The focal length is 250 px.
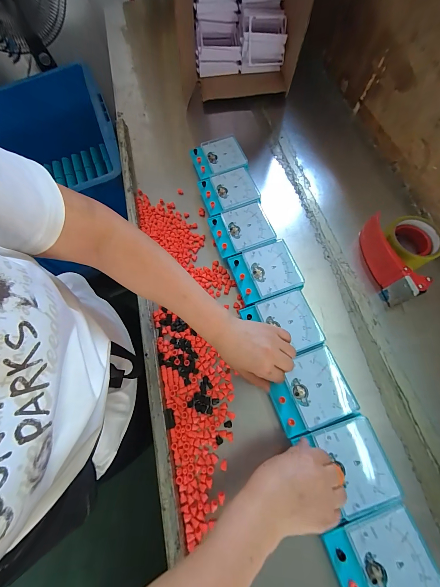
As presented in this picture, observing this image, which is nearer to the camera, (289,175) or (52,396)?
(52,396)

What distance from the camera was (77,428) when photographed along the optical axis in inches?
10.76

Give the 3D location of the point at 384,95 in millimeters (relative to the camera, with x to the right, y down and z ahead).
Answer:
(364, -444, 533)

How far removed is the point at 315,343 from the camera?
0.43 meters

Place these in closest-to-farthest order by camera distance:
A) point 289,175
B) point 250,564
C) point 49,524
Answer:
point 250,564 < point 49,524 < point 289,175

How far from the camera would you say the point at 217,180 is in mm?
540

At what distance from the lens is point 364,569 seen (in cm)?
34.9

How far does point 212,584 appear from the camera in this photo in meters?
0.25

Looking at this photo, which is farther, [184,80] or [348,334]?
[184,80]

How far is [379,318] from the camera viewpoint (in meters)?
0.48

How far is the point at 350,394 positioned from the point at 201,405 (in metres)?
0.23

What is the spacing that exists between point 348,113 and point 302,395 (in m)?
0.74

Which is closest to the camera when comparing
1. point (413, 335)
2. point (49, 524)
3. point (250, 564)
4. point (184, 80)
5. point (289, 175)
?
point (250, 564)

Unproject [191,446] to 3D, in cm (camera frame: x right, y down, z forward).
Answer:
(-4.5, 23.2, 41.9)

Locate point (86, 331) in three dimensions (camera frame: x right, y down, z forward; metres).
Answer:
(-0.159, 0.042, 0.304)

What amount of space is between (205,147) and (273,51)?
0.37m

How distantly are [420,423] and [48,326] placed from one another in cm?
53.0

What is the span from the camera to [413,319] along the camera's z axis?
19.54 inches

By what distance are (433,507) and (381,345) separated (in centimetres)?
21.6

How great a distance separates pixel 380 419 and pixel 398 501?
0.10 meters

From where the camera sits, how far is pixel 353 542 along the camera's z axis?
1.162ft

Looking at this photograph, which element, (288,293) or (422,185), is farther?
(422,185)

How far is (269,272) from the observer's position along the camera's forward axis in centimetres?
47.0
